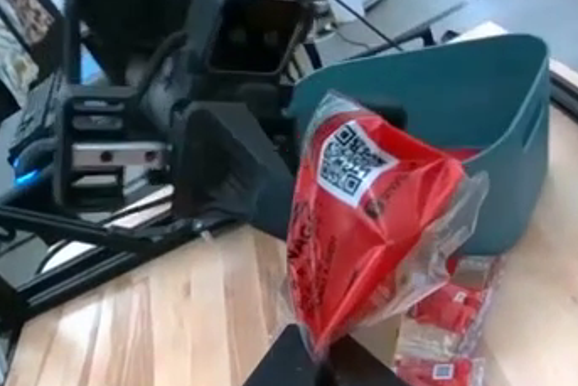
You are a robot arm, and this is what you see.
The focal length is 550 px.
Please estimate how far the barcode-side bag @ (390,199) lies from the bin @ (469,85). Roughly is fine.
501 mm
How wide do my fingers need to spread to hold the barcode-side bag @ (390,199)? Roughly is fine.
30 mm
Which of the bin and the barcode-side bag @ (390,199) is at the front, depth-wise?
The barcode-side bag
